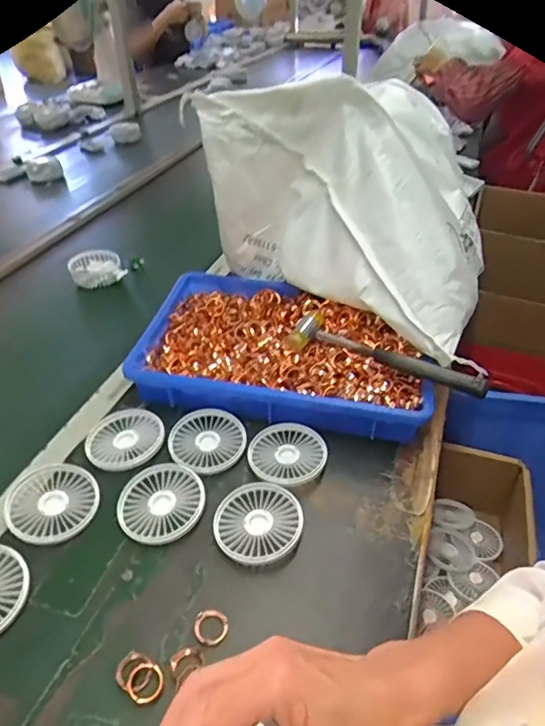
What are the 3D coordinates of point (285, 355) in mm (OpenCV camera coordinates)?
(16, -9, 622)

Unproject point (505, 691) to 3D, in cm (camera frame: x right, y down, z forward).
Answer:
(12.7, 17.9, 27.4)

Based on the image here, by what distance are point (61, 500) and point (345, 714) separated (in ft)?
1.192

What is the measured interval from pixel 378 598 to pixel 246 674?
0.753ft

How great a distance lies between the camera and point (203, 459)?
568mm

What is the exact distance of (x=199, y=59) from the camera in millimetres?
2394

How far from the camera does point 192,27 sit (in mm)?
2362

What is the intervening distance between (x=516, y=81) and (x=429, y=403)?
3.685 feet

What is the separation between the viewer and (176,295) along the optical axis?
0.731m

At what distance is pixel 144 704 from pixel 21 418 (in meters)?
0.576

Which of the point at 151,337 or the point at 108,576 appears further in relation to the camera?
the point at 151,337

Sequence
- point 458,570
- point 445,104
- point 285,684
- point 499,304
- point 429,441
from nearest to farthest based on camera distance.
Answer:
1. point 285,684
2. point 429,441
3. point 458,570
4. point 499,304
5. point 445,104

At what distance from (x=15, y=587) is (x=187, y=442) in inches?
8.52

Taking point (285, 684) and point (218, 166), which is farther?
point (218, 166)

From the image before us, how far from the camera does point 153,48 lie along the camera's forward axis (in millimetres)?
2448

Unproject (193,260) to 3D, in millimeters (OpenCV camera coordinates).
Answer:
(-297, -385, 1900)

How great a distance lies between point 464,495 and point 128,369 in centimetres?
68.2

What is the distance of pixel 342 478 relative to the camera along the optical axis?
56.8 centimetres

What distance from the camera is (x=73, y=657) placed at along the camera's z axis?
0.417m

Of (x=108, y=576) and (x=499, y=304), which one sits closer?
(x=108, y=576)

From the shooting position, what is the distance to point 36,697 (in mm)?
396

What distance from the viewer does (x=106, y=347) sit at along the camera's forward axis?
2.826 ft

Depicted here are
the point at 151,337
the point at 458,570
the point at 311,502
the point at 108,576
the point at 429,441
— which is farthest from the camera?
the point at 458,570
